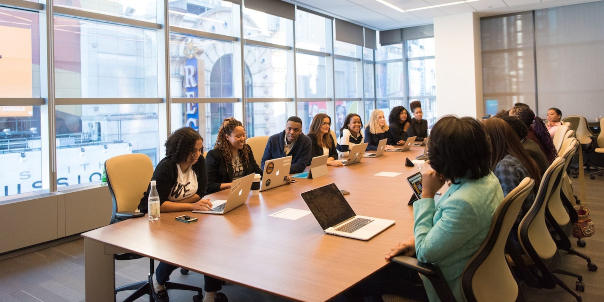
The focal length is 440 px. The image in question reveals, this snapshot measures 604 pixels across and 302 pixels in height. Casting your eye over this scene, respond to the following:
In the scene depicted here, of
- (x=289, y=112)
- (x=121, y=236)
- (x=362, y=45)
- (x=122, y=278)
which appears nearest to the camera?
(x=121, y=236)

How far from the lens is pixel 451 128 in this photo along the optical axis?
1578 millimetres

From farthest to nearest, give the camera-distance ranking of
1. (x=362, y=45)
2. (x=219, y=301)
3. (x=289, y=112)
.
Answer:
(x=362, y=45), (x=289, y=112), (x=219, y=301)

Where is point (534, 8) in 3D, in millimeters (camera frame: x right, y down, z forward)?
(4545, -2798, 8625)

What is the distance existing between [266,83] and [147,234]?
211 inches

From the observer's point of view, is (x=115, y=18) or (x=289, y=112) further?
(x=289, y=112)

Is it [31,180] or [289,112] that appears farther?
[289,112]

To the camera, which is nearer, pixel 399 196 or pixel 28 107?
pixel 399 196

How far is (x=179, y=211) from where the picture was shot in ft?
8.83

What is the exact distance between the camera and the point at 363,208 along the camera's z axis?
2.65m

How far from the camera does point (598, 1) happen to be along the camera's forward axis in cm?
826

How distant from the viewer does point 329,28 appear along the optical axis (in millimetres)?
8805

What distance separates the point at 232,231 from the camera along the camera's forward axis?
7.43 feet

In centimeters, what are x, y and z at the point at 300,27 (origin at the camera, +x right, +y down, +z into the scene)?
(-2, -227, 808)

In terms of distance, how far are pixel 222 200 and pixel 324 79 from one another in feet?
20.2

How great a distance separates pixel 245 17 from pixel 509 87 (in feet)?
19.1

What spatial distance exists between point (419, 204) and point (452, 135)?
351 millimetres

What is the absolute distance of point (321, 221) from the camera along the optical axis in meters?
2.19

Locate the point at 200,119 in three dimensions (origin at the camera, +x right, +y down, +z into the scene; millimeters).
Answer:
(-1414, -438, 6129)

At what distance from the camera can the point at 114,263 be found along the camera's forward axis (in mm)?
2240

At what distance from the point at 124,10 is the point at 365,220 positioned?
418 centimetres

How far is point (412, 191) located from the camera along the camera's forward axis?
2834 millimetres

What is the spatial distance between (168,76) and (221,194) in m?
2.83
